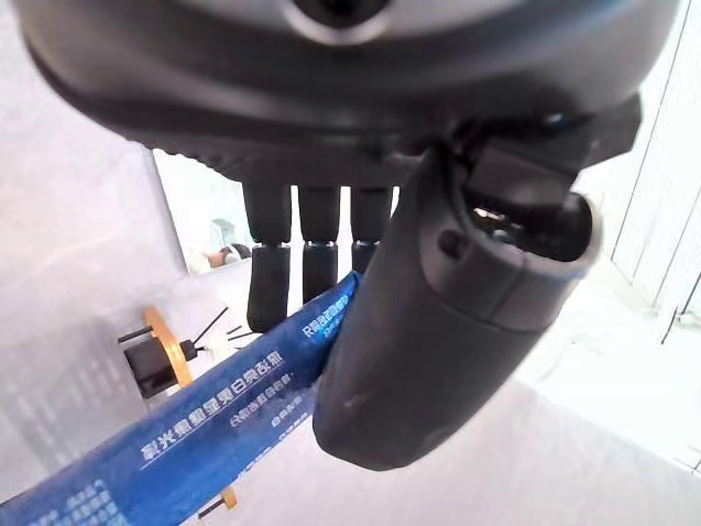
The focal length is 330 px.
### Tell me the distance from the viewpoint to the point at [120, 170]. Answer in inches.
17.1 in

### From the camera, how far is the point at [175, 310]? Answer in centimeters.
51.7 cm

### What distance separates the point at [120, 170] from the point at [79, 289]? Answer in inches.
6.4 in

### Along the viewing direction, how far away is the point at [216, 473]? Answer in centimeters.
7.5 cm

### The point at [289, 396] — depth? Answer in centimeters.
8.9 cm

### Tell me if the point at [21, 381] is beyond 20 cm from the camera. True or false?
true

